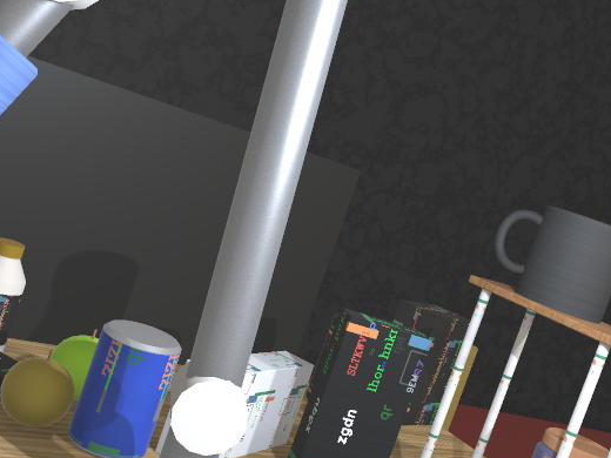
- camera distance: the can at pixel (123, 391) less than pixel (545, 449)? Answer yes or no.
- Yes
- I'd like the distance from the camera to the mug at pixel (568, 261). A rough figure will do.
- 0.84 meters
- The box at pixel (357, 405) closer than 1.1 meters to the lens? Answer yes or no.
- Yes
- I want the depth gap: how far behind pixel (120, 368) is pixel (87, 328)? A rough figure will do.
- 0.62 meters
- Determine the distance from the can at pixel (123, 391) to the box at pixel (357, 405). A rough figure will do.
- 0.24 meters
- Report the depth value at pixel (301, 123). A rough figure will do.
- 0.64 meters
